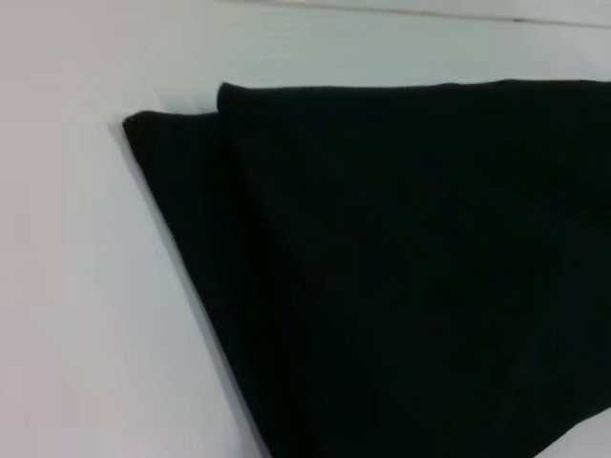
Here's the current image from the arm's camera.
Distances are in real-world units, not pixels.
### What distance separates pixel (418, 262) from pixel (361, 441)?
approx. 3.5 inches

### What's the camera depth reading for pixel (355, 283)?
approx. 9.7 inches

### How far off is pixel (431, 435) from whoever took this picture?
approx. 8.7 inches

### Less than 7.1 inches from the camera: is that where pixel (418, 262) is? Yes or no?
no

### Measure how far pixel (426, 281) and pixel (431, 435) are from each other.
approx. 2.8 inches

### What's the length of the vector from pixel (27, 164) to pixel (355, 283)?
approx. 5.5 inches

